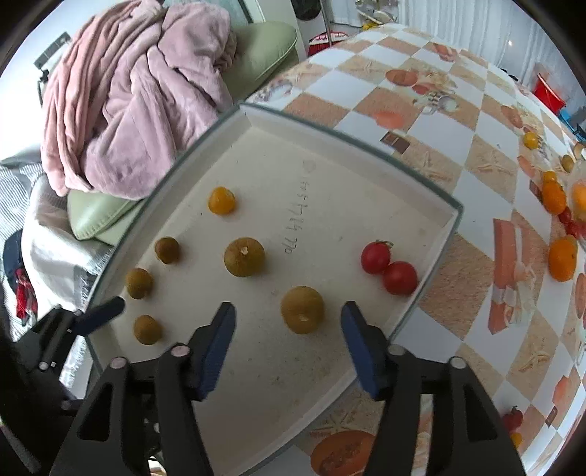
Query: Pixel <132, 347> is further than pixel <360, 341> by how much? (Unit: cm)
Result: 8.5
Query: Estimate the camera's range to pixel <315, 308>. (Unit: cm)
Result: 12.7
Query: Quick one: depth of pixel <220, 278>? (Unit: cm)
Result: 16.5
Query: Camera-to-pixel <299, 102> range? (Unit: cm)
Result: 21.0
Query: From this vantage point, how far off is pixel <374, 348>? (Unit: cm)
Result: 7.7
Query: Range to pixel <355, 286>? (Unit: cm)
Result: 14.1
